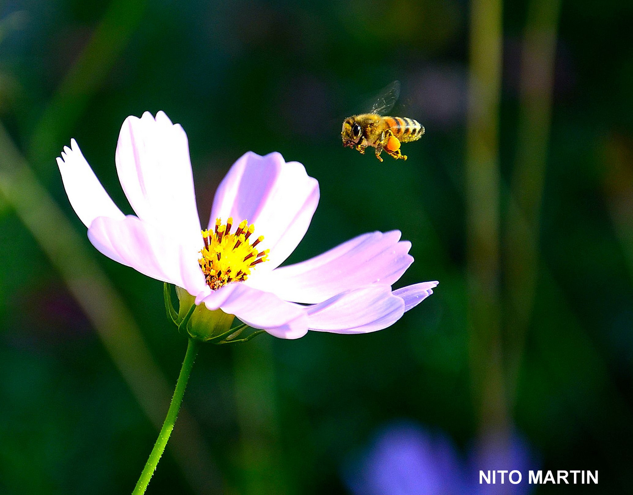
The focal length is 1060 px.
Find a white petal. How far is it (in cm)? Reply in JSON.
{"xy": [339, 268], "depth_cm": 15.7}
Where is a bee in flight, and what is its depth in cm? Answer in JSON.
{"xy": [381, 127], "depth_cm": 20.3}
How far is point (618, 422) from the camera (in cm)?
25.0
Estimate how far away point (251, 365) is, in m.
0.237
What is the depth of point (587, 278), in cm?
28.1
